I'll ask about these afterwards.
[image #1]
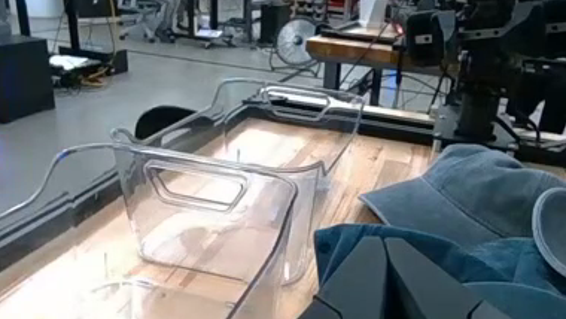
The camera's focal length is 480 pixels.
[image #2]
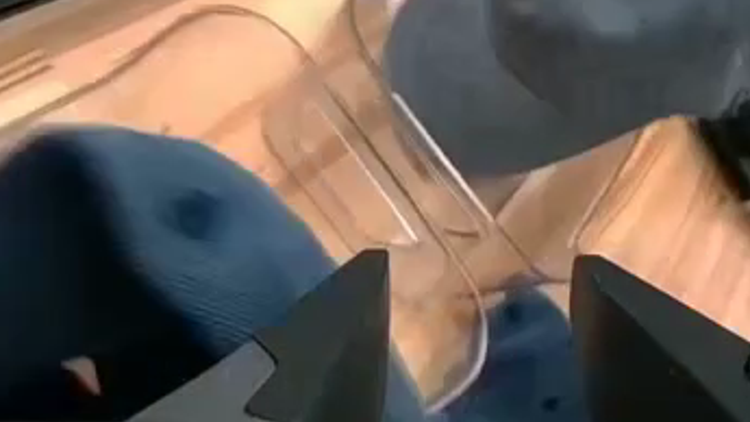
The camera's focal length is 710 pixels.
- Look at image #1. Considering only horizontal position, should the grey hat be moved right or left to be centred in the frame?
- left
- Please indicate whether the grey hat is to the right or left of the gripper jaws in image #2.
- right
